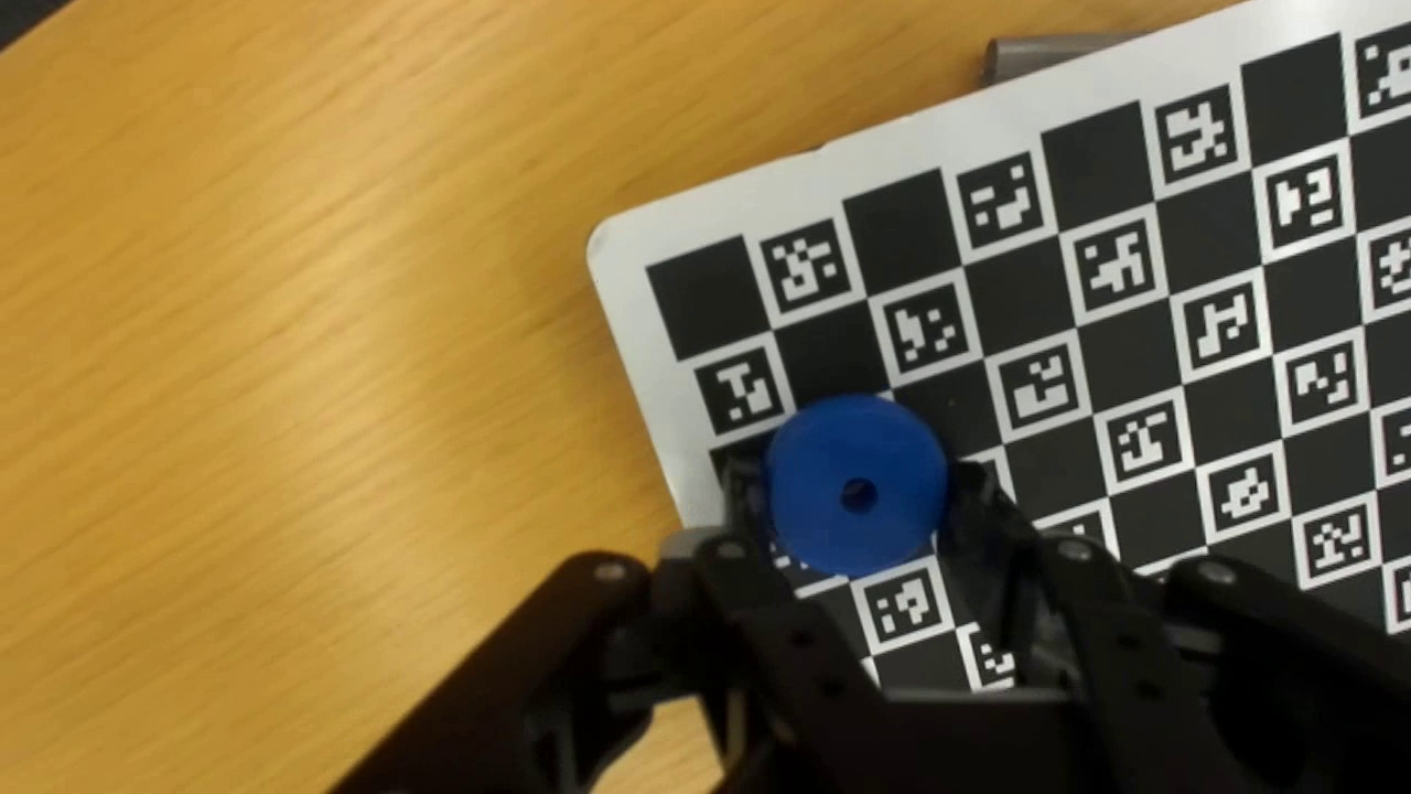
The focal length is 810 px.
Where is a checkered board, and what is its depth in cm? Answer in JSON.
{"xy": [1085, 260], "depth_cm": 16.3}
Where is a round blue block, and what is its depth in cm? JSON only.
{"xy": [854, 459], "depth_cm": 16.2}
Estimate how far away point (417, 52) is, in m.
0.17
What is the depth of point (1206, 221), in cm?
16.3
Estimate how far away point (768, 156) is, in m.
0.17
